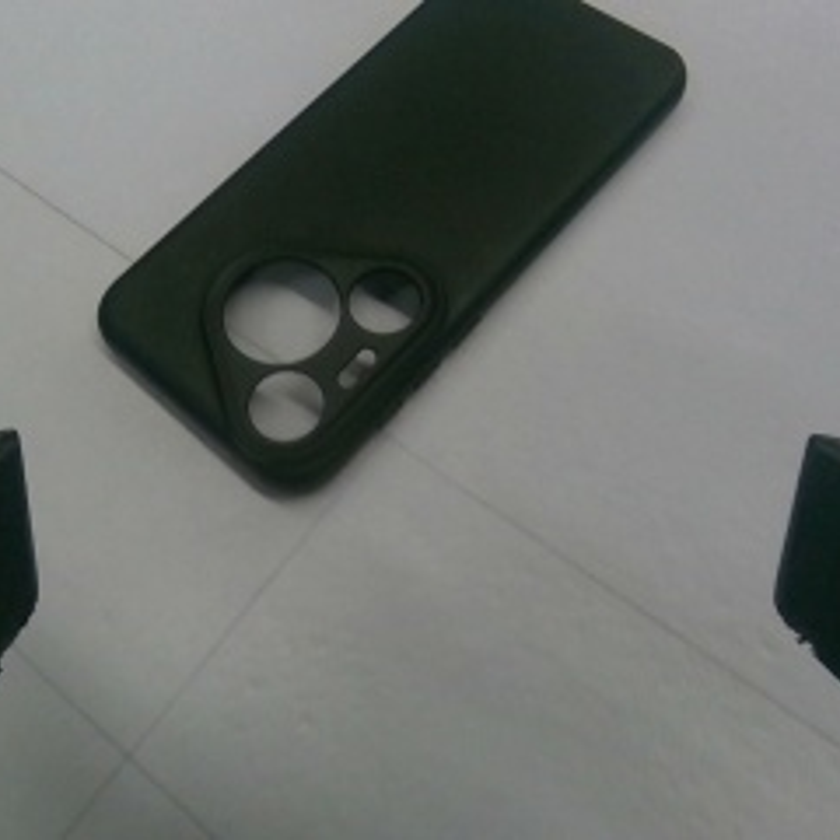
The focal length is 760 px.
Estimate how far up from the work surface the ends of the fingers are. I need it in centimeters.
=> ~6.7 cm
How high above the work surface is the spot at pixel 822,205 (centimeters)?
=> ~0.0 cm
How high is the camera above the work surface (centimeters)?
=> ~17.5 cm
